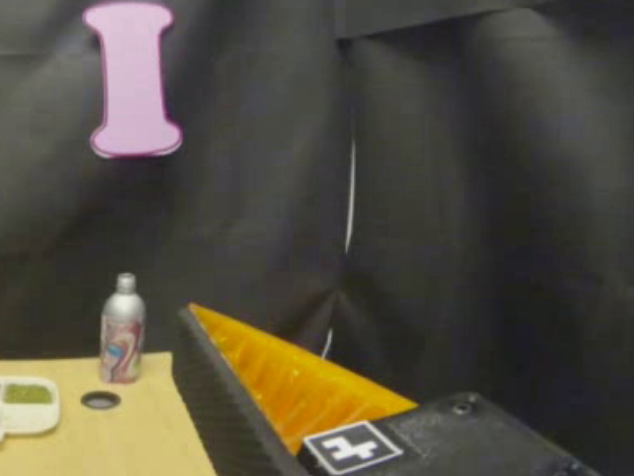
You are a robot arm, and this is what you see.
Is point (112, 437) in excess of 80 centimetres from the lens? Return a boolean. False
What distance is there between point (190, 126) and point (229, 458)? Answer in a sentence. Measured in 3D, the distance from point (190, 126) to point (229, 458) is 85.5 centimetres.
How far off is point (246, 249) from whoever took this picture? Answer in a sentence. Point (246, 249) sits 100.3 centimetres from the camera.
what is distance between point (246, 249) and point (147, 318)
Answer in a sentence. Measured in 3D, the distance from point (246, 249) to point (147, 318) is 23.1 centimetres.
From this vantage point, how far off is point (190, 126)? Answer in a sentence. From the viewpoint of this photo, point (190, 126) is 89.7 centimetres away.
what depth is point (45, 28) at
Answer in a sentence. From the viewpoint of this photo, point (45, 28) is 71.5 centimetres away.
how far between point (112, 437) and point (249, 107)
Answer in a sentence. The distance from point (112, 437) to point (249, 107) is 66.8 centimetres.
